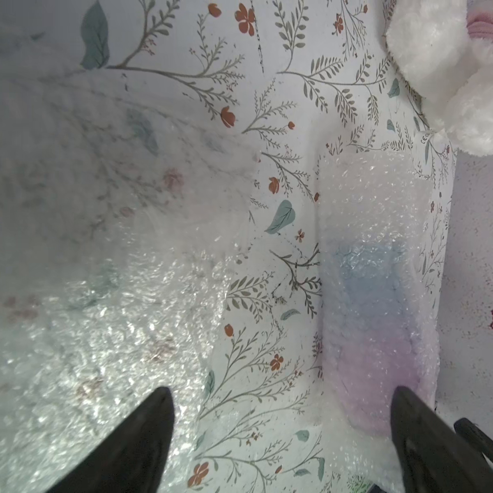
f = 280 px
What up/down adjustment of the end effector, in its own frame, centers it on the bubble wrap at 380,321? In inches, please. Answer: down: 3.0 in
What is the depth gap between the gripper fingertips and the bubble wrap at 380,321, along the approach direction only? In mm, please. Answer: around 123 mm
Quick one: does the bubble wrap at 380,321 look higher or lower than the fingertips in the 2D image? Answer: higher
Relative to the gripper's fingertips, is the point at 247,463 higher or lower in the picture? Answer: lower
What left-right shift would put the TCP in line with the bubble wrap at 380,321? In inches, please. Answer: right: 3.2 in
